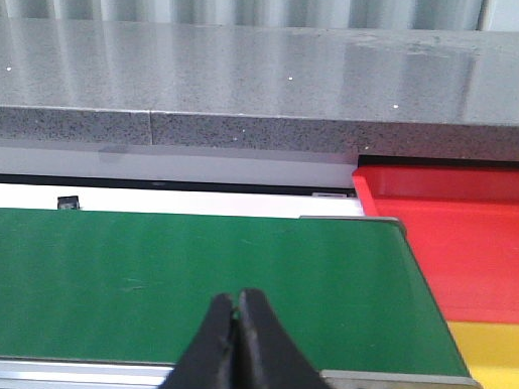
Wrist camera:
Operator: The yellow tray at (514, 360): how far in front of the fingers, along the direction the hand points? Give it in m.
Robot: 0.18 m.
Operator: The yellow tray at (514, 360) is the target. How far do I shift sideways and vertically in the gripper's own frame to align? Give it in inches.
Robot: 7 in to the right, 6 in down.
